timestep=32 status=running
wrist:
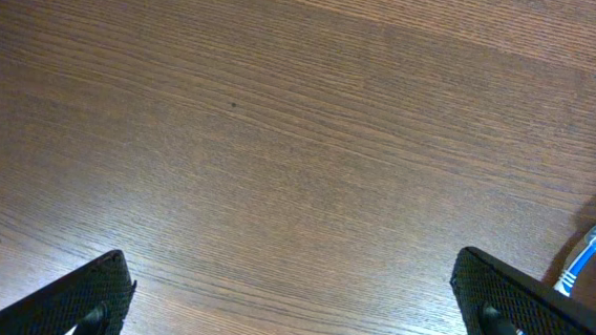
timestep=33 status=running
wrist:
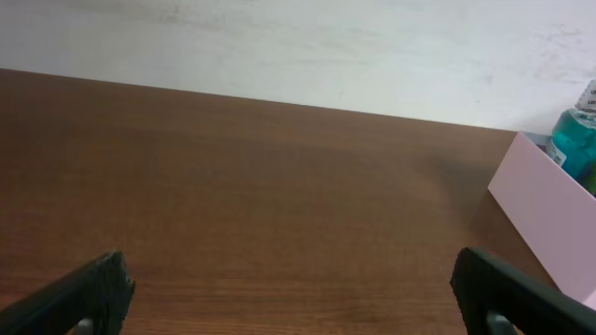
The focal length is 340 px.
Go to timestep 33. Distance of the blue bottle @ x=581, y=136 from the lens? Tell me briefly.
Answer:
Close to 36.6 centimetres.
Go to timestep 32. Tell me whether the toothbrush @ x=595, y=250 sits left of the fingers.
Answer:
No.
